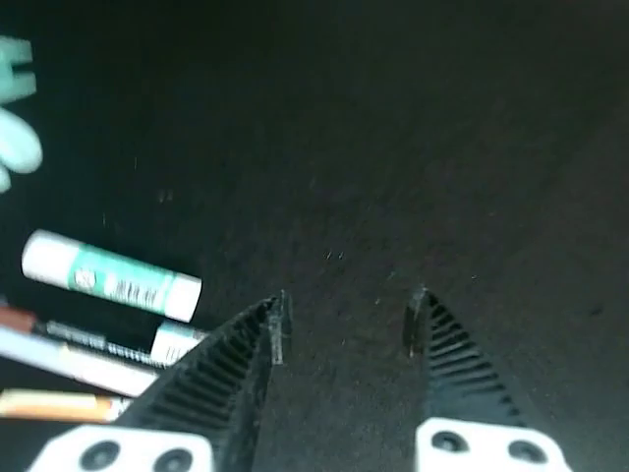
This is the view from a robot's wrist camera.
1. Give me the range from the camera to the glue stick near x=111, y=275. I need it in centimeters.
22.6
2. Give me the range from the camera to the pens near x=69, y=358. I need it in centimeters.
23.1
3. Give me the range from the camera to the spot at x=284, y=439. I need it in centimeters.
25.9
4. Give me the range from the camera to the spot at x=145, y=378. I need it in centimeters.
23.3
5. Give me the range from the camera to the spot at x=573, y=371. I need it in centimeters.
27.8
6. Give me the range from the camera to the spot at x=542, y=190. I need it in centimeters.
26.1
